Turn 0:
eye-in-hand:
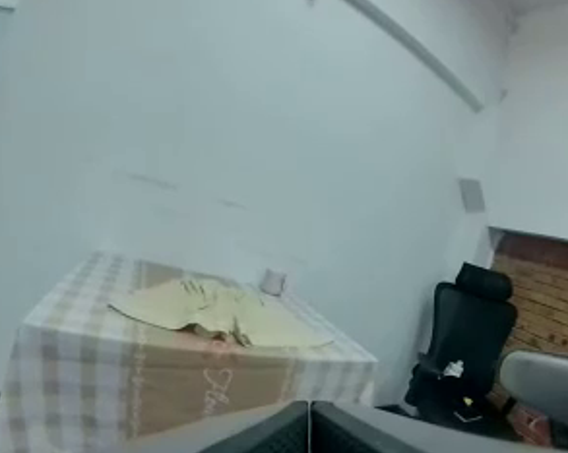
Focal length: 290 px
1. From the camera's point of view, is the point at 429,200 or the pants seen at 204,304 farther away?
point at 429,200
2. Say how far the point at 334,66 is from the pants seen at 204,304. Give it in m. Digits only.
1.1
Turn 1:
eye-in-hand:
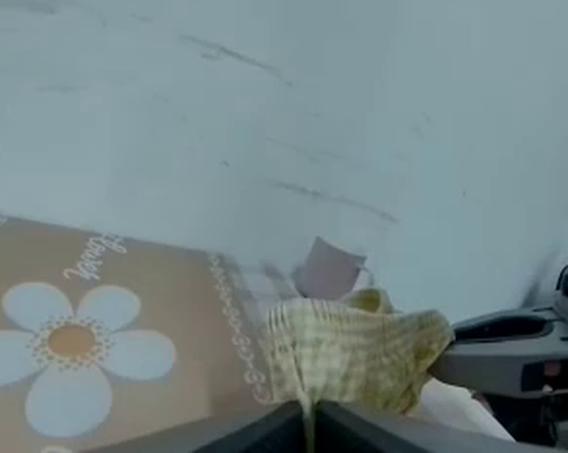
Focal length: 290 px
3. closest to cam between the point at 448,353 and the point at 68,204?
point at 448,353
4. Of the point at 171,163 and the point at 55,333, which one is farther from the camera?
point at 171,163
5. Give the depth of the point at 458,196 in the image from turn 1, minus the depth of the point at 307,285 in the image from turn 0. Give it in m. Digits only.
-0.7
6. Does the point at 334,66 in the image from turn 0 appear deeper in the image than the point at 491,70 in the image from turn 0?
nope
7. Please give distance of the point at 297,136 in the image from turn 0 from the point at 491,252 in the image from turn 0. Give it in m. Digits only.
1.4
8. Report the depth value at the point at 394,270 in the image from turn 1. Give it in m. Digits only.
0.6
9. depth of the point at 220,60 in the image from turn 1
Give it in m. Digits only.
0.4
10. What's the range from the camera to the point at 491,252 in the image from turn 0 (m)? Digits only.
1.6
